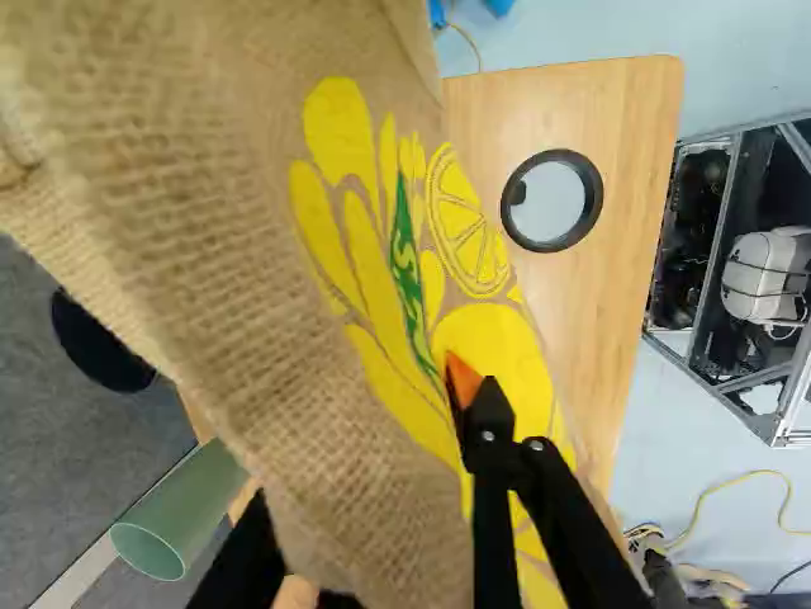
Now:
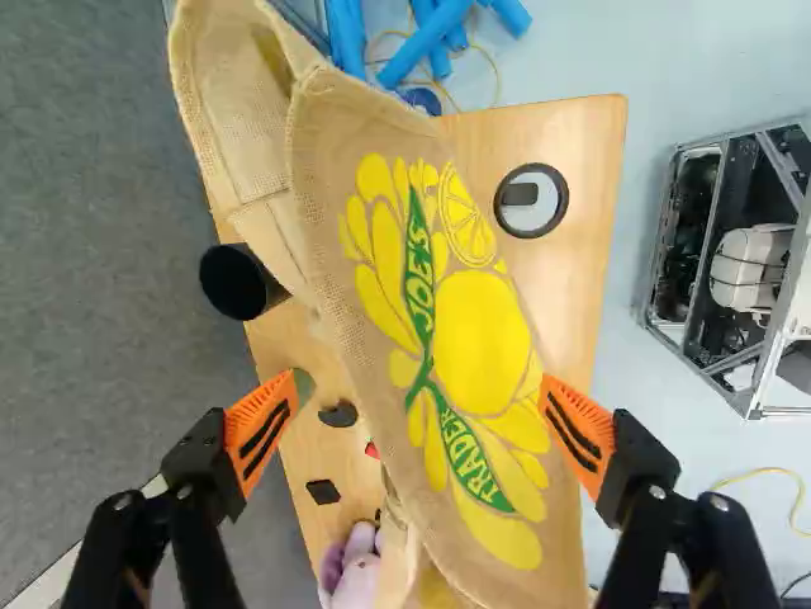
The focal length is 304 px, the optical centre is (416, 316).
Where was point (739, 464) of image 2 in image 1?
[730, 470]
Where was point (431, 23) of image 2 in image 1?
out of view
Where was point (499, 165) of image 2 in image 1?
[510, 151]
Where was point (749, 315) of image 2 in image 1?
[761, 325]
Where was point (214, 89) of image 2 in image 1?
out of view
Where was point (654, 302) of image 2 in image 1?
[650, 309]
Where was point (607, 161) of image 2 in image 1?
[655, 147]
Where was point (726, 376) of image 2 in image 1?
[743, 395]
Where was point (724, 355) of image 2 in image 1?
[739, 372]
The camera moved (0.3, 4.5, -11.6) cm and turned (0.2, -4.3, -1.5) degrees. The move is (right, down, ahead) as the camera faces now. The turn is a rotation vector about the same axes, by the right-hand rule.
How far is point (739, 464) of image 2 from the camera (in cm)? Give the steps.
In image 1: (730, 470)
Lens distortion: too large to triangulate
Estimated depth ≈ 114.9 cm
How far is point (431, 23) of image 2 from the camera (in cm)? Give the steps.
In image 1: out of view, so can't triangulate
Estimated depth ≈ 79.1 cm
